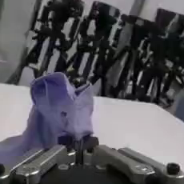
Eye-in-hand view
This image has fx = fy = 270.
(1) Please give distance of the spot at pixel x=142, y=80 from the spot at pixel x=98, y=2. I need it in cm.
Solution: The distance is about 50.2 cm.
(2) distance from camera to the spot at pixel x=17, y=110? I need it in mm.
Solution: 537 mm from the camera.
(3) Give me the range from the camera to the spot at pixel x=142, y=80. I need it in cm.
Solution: Roughly 151.0 cm.
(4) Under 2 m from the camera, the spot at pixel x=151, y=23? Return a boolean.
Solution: True
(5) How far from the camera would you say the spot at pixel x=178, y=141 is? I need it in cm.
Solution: The depth is 72.6 cm.
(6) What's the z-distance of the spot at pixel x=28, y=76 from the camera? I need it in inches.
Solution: 56.6 in.
